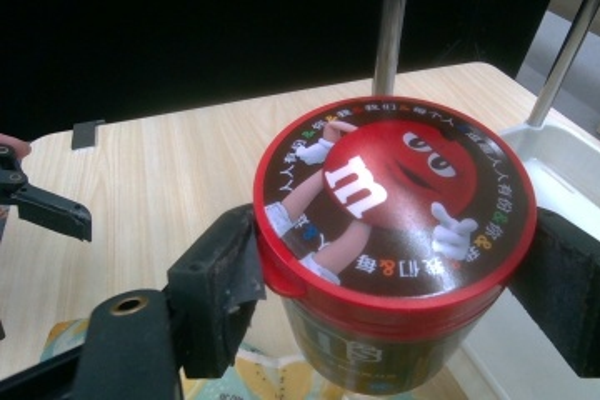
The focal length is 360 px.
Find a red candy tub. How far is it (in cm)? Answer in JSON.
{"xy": [395, 199], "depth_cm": 8.3}
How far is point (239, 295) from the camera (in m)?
0.076
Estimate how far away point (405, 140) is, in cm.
9.5
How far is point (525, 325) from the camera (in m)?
0.228
